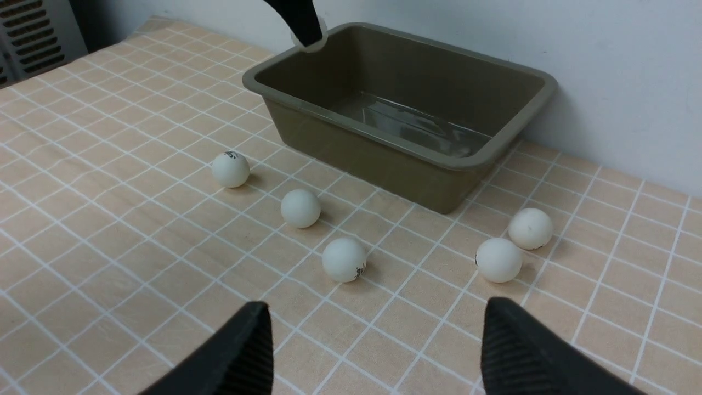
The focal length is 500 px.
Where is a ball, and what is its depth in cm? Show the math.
Pixel: (344, 253)
Edge pixels: (344, 237), (344, 282)
Apparent size = 282 - 237 = 45 px
Physical size: about 3.9 cm
Distance from the camera = focal length * physical size / apparent size = 500 * 3.9 / 45 = 43.3 cm
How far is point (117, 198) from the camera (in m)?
0.540
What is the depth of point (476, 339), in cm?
40.6
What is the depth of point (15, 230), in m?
0.501
